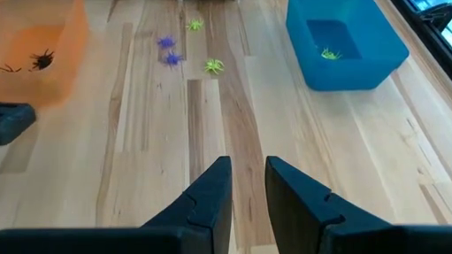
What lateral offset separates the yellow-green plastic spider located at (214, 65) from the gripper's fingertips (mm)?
Left by 28 millimetres
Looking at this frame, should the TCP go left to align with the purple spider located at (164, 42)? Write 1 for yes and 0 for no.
1
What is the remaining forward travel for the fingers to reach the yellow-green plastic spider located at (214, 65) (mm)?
339 millimetres
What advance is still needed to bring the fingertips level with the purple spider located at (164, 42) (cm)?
37.6 centimetres
